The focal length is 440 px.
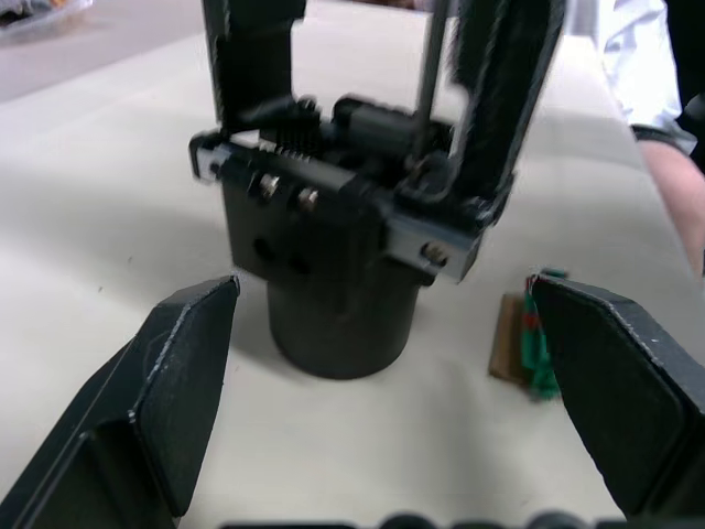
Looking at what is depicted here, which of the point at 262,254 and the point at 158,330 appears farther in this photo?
the point at 262,254

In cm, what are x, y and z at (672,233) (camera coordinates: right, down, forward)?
(15.3, -1.4, 20.7)

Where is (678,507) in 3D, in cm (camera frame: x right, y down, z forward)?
(4.6, 3.4, 6.0)

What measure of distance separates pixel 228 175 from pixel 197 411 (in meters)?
0.05

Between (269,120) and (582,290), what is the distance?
86 mm

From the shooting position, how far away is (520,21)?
63 millimetres

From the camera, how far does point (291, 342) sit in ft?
0.42

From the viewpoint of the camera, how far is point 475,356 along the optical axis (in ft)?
0.47

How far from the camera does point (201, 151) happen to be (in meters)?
0.11

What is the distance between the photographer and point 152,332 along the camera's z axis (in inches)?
2.70

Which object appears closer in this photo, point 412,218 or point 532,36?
point 532,36

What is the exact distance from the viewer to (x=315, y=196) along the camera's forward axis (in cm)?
8.9

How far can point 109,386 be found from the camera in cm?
6.1

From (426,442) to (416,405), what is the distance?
0.47 inches

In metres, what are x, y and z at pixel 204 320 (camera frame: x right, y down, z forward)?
(-0.028, 0.011, 0.080)

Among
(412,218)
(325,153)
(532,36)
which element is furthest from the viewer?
(325,153)

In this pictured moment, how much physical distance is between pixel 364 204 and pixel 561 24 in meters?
0.04

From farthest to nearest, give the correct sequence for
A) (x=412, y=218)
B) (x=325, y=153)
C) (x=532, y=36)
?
(x=325, y=153) > (x=412, y=218) > (x=532, y=36)

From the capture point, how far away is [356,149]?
0.12 meters

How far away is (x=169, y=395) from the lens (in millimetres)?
64

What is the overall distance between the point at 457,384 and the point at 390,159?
0.07m

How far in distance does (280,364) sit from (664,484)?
9.9 centimetres
